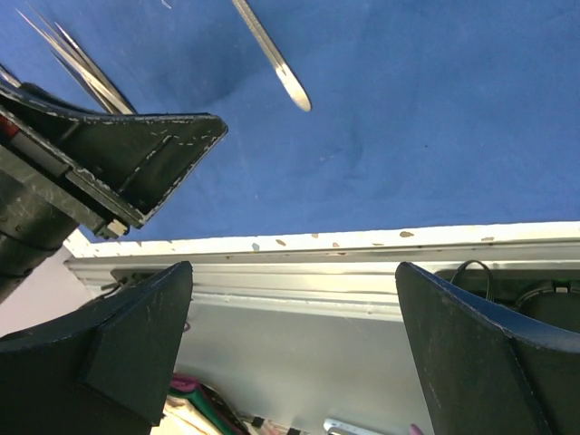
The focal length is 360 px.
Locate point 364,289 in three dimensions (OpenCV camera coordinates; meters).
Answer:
(0.077, 0.075, 0.405)

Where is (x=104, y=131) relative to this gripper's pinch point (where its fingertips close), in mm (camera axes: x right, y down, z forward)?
(-110, -71, 55)

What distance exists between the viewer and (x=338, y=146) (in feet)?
0.963

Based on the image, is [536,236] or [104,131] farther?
[536,236]

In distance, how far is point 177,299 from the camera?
12.9cm

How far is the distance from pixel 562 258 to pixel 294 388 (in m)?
0.523

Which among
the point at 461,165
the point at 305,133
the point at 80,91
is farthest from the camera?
the point at 80,91

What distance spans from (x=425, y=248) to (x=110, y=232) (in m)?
0.260

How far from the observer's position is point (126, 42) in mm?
313

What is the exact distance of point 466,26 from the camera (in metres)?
0.204

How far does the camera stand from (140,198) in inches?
8.73

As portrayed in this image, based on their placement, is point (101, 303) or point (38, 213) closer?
point (101, 303)

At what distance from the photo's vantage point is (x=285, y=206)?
0.368m

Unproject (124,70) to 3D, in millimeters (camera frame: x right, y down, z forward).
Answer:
(-165, -146, 338)

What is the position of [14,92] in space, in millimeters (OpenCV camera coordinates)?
(-141, -65, 176)

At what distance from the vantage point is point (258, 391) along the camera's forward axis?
76.1cm

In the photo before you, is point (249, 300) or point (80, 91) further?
point (249, 300)

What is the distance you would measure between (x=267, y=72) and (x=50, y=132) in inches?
6.14

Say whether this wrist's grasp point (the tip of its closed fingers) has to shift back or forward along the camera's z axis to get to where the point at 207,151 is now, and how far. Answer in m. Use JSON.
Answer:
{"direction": "forward", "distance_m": 0.086}

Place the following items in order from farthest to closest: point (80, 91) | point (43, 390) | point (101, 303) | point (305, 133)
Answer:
point (80, 91) > point (305, 133) > point (101, 303) > point (43, 390)

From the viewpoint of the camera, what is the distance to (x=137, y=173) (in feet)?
0.714

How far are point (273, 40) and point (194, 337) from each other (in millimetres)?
631

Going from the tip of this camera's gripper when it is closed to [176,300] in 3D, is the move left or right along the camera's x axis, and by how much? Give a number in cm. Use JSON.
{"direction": "left", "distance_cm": 4.3}

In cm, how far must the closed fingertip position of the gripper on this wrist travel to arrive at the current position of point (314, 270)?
27.8

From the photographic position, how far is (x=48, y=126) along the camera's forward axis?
0.190 meters

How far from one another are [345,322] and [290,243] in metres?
0.132

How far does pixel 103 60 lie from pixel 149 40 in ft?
0.234
